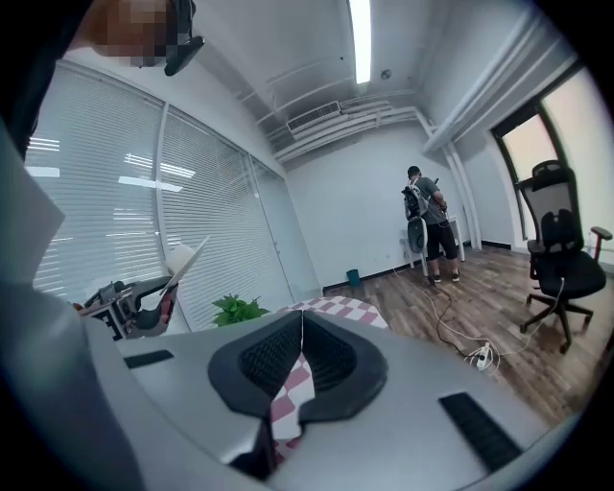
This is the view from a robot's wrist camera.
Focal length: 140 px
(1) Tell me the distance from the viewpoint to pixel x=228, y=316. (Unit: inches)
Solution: 19.2 in
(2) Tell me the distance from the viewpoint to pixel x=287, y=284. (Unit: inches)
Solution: 61.2 in
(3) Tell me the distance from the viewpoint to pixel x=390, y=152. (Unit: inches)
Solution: 91.3 in
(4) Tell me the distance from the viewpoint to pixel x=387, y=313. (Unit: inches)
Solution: 56.4 in
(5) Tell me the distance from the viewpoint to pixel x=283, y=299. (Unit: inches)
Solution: 54.3 in
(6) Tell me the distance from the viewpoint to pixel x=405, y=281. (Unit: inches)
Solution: 76.4 in
